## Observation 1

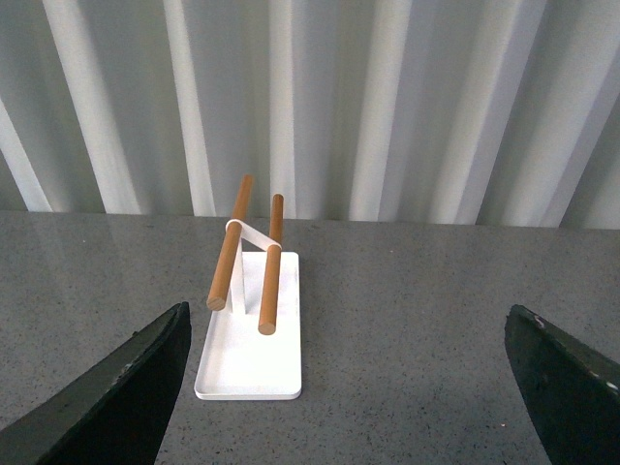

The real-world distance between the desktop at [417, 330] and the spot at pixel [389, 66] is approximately 0.37 meters.
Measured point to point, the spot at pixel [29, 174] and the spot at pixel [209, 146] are 0.31 meters apart.
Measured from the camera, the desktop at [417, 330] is 0.48 meters away.
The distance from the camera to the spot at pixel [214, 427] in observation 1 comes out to 0.36 meters.
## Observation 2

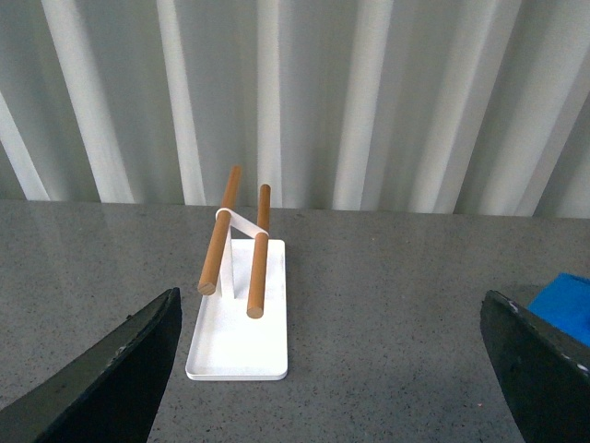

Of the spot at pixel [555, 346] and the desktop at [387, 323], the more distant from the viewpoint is the desktop at [387, 323].
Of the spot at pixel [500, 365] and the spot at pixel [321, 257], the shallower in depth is the spot at pixel [500, 365].
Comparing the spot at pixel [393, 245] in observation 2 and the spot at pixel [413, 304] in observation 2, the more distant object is the spot at pixel [393, 245] in observation 2.
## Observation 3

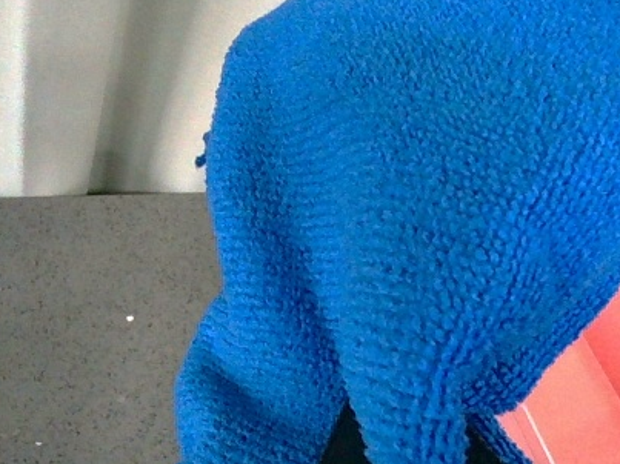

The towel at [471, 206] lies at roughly 0.09 meters from the camera.
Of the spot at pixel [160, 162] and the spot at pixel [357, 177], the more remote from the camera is the spot at pixel [160, 162].
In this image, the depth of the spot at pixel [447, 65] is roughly 0.11 meters.
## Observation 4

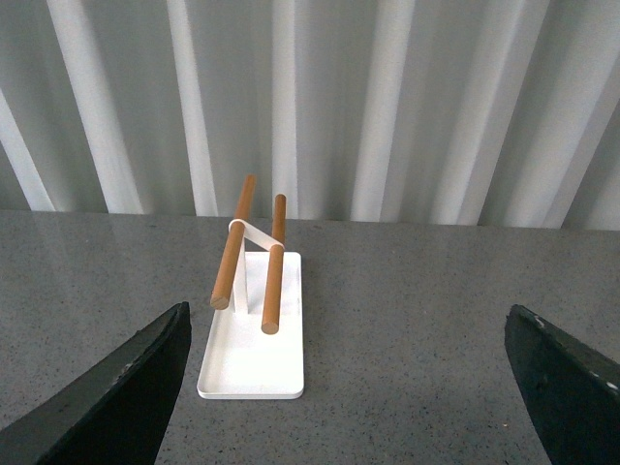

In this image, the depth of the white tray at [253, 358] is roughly 0.43 meters.
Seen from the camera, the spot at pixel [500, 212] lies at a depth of 0.74 meters.
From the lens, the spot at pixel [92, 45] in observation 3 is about 0.42 meters away.
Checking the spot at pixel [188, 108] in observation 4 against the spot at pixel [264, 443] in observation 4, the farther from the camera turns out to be the spot at pixel [188, 108] in observation 4.
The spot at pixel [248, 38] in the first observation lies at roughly 0.56 meters from the camera.
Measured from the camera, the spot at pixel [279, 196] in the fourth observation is 0.51 meters away.
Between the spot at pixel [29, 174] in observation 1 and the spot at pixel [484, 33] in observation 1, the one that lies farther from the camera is the spot at pixel [29, 174] in observation 1.
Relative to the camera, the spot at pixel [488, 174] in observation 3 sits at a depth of 0.09 meters.
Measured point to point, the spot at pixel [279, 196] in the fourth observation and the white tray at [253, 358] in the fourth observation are 0.21 meters apart.
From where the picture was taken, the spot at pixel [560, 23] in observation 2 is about 0.54 meters away.
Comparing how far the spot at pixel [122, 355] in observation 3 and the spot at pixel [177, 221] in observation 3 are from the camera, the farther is the spot at pixel [177, 221] in observation 3.
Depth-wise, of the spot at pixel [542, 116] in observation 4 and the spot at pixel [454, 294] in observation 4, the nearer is the spot at pixel [454, 294] in observation 4.
